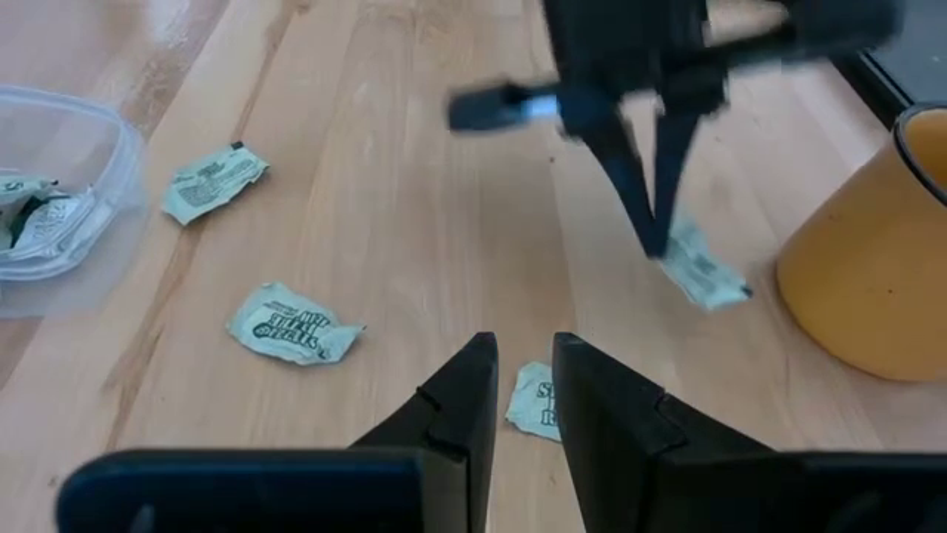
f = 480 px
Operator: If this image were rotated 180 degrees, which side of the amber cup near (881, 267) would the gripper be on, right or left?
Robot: right
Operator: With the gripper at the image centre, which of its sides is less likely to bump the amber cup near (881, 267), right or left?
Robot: left
